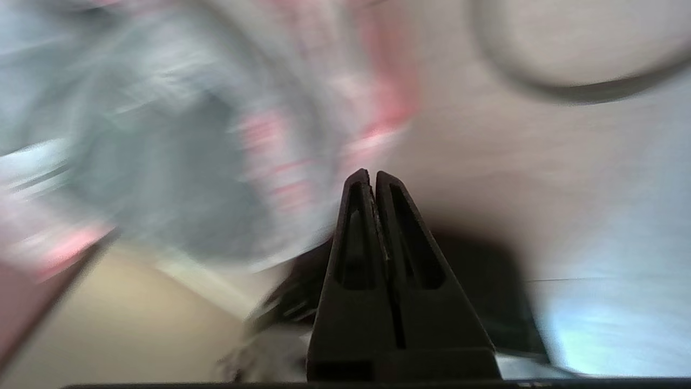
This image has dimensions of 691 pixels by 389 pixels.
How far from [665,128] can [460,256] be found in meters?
0.324

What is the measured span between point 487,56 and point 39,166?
0.430 m

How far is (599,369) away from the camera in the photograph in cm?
92.0

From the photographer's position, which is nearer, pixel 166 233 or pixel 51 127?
pixel 51 127

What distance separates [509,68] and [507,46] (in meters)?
0.026

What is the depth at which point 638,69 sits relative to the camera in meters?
0.363

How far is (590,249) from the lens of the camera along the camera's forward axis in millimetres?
592

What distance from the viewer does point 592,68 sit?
0.371 meters

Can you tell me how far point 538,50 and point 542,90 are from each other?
50mm

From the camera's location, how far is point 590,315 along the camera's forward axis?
743 mm

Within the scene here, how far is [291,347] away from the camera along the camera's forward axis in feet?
1.550

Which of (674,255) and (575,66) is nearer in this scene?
(575,66)

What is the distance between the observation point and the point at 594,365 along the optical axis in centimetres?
92.1

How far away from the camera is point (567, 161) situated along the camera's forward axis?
0.470 metres

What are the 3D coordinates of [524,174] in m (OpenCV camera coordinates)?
(0.263, -0.033, 0.501)

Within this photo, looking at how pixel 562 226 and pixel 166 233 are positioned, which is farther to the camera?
pixel 562 226

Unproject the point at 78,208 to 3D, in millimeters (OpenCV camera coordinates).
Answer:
(-226, 10, 292)

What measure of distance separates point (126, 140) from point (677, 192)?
0.672 m

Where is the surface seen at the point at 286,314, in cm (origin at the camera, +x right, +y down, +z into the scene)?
(-7.9, 16.0, 47.1)

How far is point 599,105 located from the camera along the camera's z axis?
15.80 inches

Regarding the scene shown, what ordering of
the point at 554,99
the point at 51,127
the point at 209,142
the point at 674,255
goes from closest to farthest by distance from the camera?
the point at 51,127, the point at 209,142, the point at 554,99, the point at 674,255

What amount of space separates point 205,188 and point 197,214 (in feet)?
0.086

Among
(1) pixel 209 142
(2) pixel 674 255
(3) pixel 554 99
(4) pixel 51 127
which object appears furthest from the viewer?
(2) pixel 674 255
